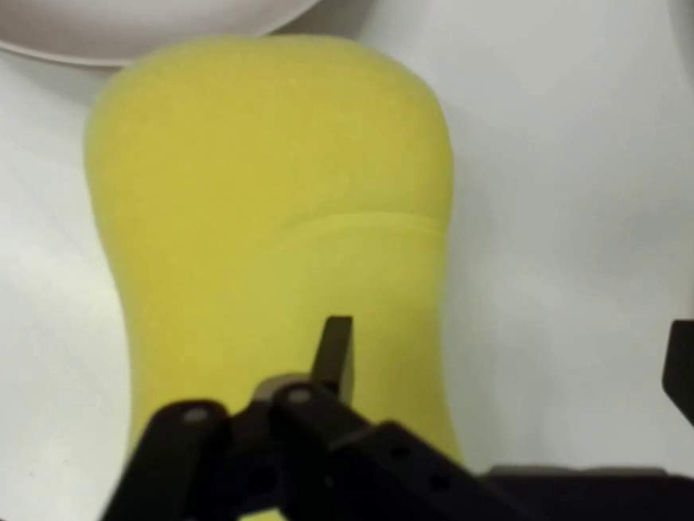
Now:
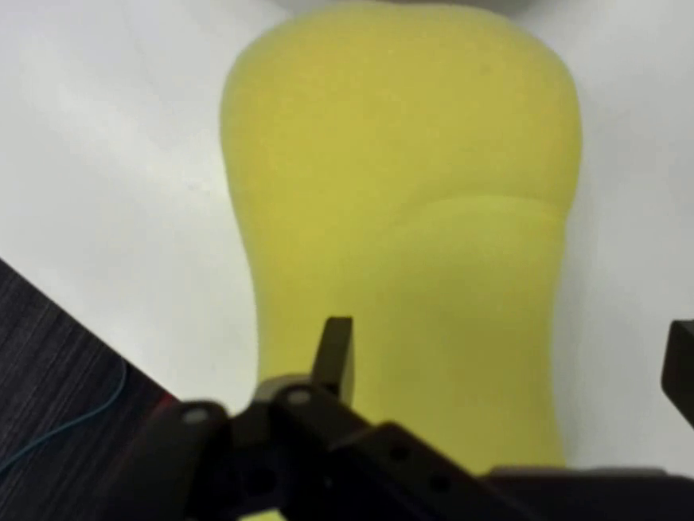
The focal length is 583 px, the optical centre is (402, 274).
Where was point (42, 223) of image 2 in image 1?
out of view
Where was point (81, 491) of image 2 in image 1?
out of view
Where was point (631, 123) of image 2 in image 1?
hidden
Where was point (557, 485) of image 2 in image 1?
on the gripper
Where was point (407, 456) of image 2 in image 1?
on the gripper
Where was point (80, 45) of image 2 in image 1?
out of view
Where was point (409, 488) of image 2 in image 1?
on the gripper
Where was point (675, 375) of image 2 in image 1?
on the gripper
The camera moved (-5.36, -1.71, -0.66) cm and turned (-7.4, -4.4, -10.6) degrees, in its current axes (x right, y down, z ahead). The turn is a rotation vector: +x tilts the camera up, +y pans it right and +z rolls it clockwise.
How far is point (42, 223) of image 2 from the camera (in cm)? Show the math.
In image 1: out of view, so can't triangulate
Estimated depth ≈ 24.5 cm
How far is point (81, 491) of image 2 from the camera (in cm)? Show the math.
In image 1: out of view, so can't triangulate
Estimated depth ≈ 100.3 cm
